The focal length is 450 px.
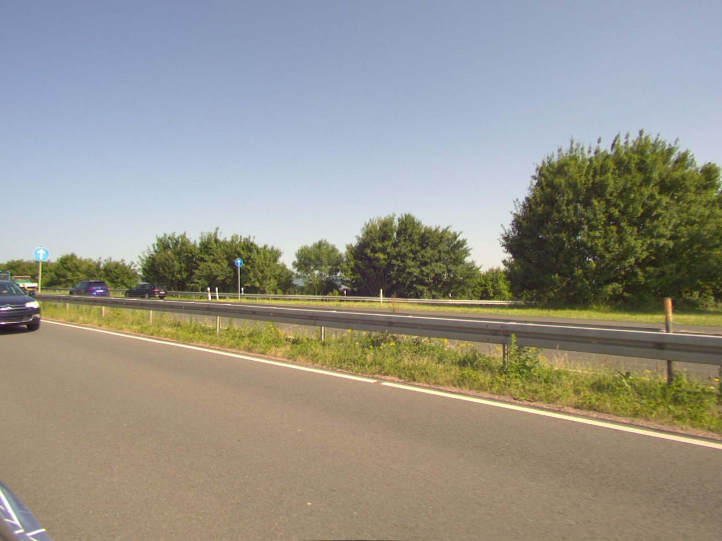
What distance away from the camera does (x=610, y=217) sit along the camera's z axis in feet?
80.3

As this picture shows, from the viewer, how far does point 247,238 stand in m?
48.8

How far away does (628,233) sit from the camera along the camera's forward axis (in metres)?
27.8

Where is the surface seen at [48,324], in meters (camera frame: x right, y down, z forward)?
(-10.62, 1.78, 15.19)

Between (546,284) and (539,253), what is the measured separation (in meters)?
2.27

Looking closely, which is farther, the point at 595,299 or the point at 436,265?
the point at 436,265

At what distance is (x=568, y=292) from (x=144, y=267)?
1823 inches

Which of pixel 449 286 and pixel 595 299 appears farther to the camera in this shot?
pixel 449 286

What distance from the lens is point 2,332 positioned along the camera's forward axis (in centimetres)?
1296

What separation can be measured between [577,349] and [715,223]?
25.3 meters

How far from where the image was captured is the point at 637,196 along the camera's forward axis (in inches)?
944

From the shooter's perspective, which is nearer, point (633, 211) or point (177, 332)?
point (177, 332)

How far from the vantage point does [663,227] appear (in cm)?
2411

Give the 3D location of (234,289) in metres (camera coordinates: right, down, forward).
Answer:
(-14.46, 2.10, 51.18)

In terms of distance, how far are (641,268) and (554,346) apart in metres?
26.0

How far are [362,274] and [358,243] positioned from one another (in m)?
3.45

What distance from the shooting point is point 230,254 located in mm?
50693

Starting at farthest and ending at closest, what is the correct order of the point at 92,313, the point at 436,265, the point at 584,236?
1. the point at 436,265
2. the point at 584,236
3. the point at 92,313

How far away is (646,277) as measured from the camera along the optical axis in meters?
24.1

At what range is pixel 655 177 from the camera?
81.2 ft

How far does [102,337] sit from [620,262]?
2351cm

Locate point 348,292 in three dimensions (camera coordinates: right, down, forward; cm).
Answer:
(-140, 236, 4992)

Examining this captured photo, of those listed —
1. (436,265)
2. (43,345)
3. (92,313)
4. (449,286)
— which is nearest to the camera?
(43,345)
